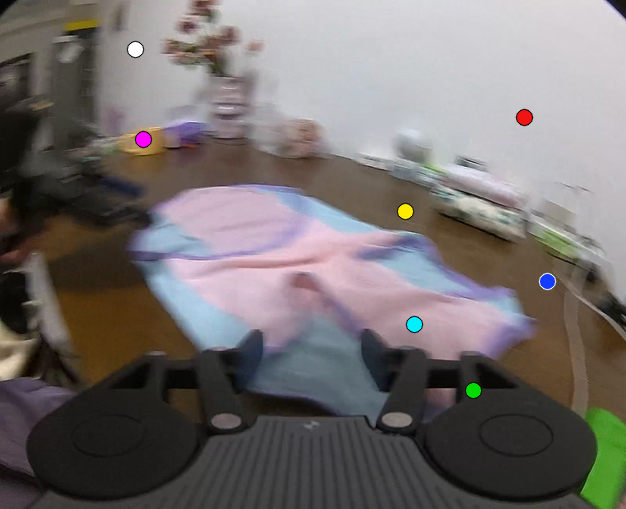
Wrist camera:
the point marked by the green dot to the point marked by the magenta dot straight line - 94.8 centimeters.
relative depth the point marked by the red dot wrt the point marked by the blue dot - 15.2 centimeters.
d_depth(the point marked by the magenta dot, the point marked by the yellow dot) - 22.1 centimeters.
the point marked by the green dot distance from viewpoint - 6.3 centimeters.
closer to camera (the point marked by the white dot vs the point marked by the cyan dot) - The point marked by the cyan dot.
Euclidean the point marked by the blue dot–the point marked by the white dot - 241.3 centimeters.
